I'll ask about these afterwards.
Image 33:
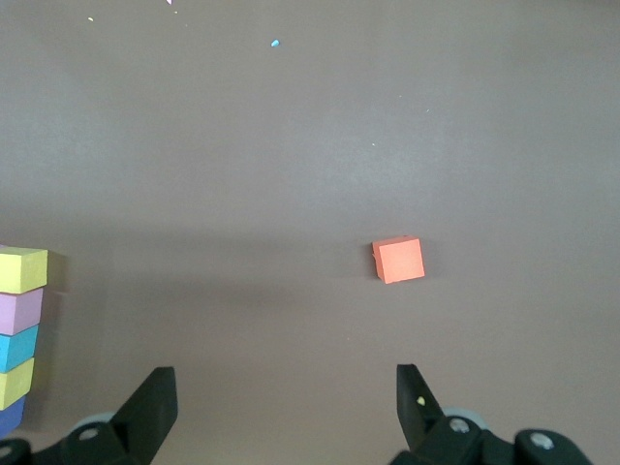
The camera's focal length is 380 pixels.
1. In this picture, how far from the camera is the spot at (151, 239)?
61.8 centimeters.
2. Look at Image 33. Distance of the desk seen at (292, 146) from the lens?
60.3 centimeters.
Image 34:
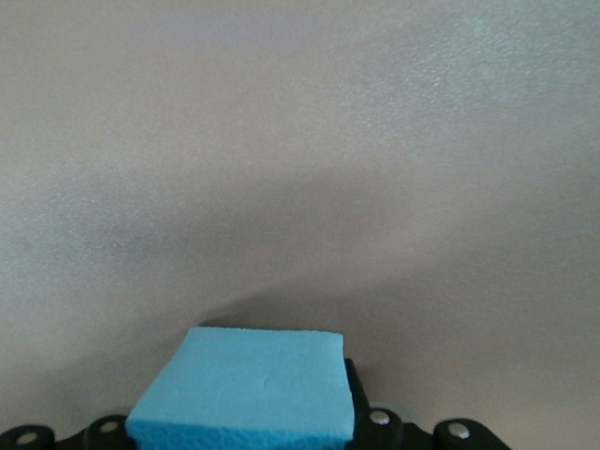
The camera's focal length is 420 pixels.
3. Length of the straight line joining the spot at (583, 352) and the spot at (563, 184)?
6.3 centimeters.
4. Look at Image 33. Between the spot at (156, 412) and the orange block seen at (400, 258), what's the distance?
47.2 centimeters.
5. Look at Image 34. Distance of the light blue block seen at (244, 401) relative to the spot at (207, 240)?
6.1 centimeters.
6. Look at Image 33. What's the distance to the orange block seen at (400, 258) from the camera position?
56.4 centimeters.
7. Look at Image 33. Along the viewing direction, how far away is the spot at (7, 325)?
57.4 centimeters.
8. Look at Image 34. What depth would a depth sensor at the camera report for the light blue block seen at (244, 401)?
11.3 centimeters.
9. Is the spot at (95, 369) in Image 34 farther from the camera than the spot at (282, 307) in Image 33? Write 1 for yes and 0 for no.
0
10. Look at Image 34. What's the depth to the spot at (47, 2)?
14.1 centimeters.
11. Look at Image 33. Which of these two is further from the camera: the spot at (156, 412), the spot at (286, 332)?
The spot at (286, 332).
